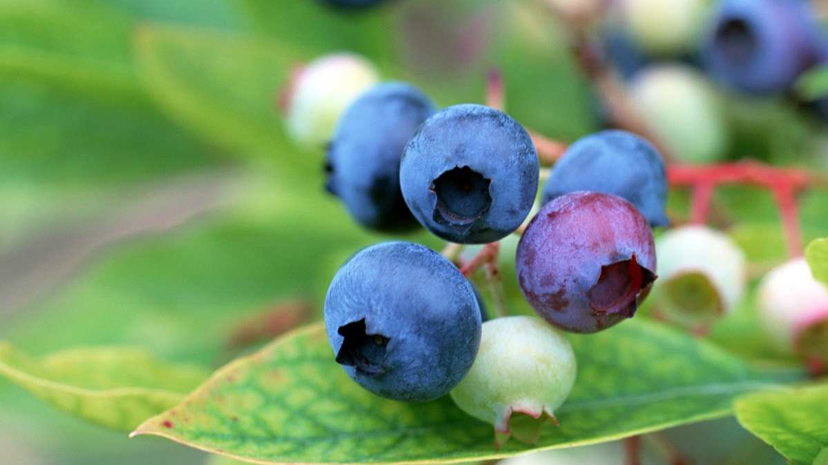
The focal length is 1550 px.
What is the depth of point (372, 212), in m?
0.157
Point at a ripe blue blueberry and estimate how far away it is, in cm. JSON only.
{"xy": [402, 321], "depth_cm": 13.4}
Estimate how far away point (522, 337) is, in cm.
14.1
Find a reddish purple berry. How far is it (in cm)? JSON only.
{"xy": [585, 261], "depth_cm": 13.6}
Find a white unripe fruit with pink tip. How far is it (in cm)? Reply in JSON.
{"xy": [517, 377], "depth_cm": 13.8}
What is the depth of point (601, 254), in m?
0.136
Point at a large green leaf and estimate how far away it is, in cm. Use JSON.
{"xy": [387, 430], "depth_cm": 14.5}
